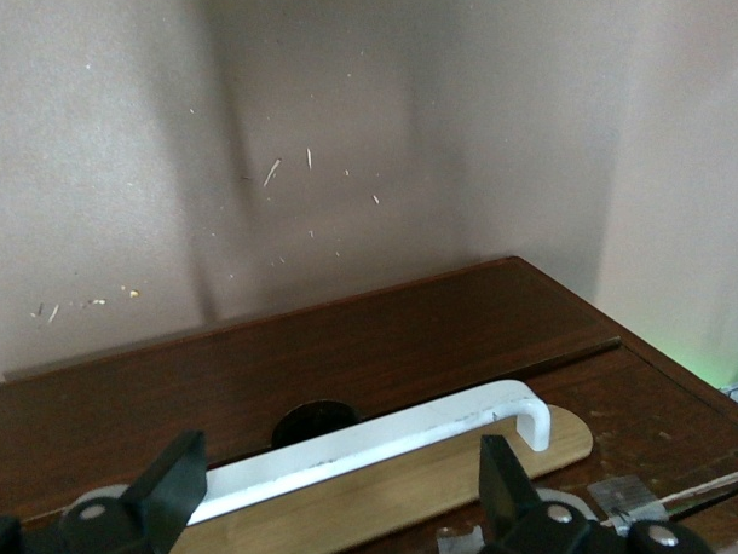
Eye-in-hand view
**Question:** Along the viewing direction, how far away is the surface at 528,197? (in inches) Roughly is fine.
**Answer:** 13

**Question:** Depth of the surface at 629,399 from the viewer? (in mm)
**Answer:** 203

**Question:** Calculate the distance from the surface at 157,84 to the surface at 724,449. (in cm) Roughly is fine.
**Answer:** 29

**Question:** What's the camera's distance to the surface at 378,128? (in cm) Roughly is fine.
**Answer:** 27

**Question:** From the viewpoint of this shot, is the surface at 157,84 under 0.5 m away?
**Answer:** yes

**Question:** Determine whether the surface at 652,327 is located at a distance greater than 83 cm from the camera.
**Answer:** no

